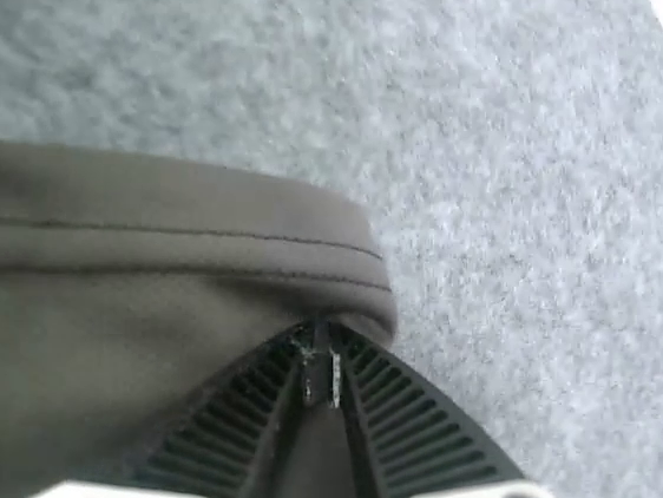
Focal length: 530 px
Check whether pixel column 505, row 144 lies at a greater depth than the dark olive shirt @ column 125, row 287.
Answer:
Yep.
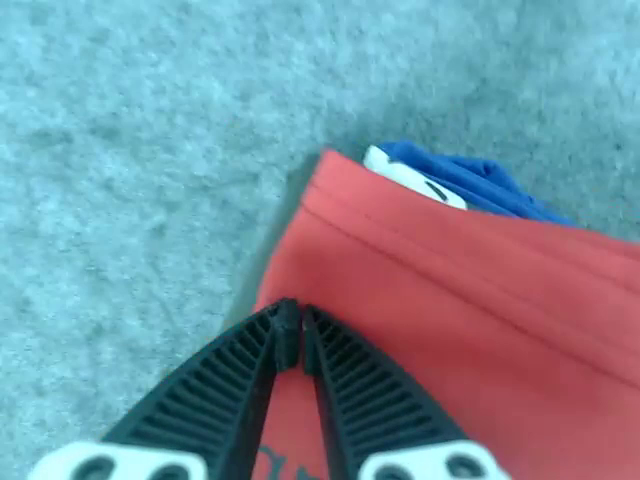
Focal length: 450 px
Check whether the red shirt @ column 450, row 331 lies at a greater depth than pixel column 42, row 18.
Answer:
Nope.
